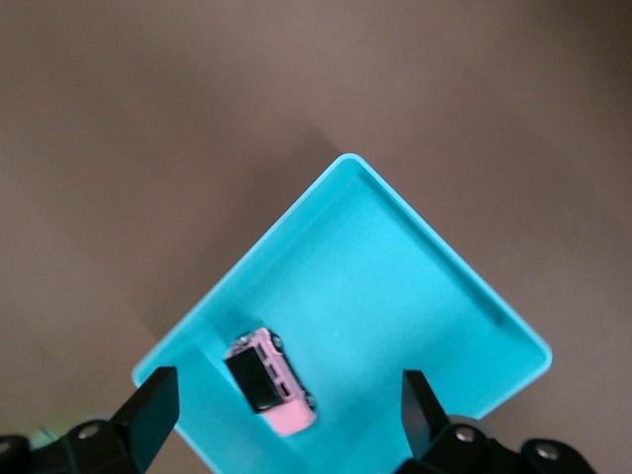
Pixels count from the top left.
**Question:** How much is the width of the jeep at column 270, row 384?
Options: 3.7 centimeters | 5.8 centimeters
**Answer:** 5.8 centimeters

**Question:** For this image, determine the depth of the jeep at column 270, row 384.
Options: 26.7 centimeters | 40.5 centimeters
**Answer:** 40.5 centimeters

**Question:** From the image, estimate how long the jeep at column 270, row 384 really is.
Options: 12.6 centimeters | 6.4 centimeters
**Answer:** 12.6 centimeters

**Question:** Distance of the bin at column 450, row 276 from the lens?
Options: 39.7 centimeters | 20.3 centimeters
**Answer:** 39.7 centimeters

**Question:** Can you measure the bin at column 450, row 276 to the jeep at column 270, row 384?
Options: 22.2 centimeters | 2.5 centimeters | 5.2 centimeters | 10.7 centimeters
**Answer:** 22.2 centimeters

